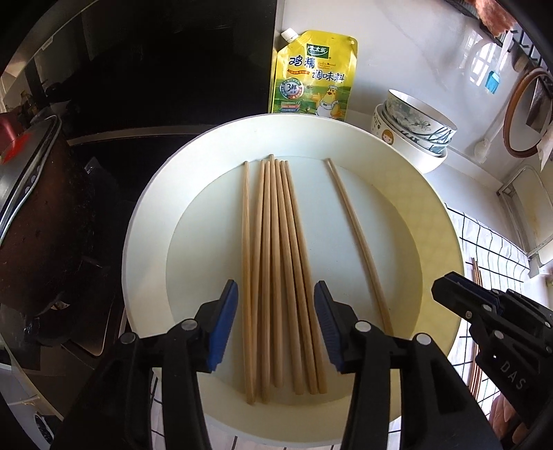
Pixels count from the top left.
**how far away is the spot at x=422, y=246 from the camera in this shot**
19.7 centimetres or so.

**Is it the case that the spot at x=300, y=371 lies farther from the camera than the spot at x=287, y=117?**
No

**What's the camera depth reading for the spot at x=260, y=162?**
It's 23.9 centimetres away.

